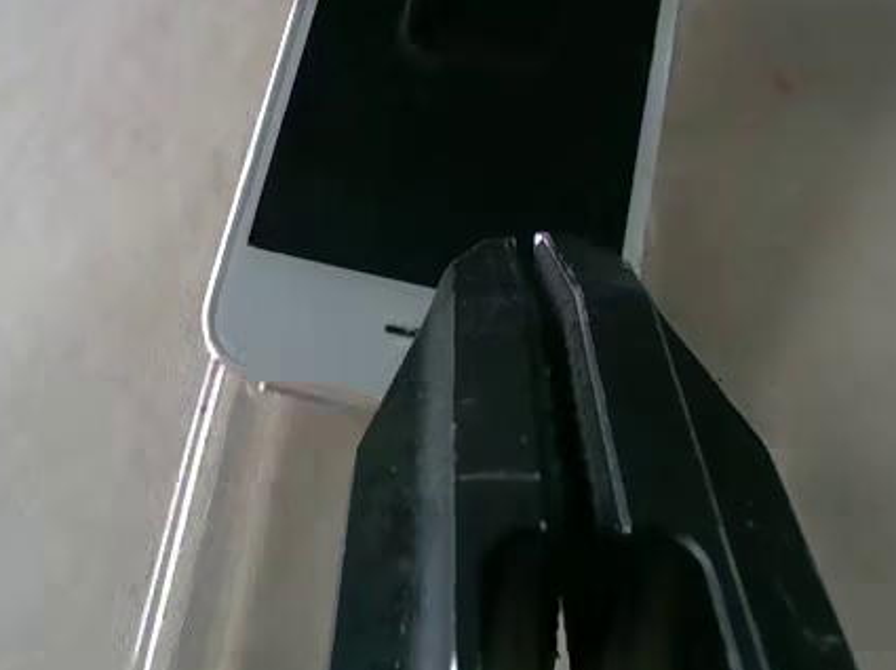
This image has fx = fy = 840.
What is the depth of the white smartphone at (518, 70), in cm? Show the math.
Physical span ≈ 5.6 cm
Endpoints: (291, 14), (663, 107)
Apparent span = √((663 − 291)² + (107 − 14)²) = 383 px
Depth = focal length × physical span / apparent span = 840 × 5.6 / 383 = 12.3 cm
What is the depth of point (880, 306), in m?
0.123
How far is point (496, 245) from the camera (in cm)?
9.5
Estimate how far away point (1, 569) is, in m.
0.106
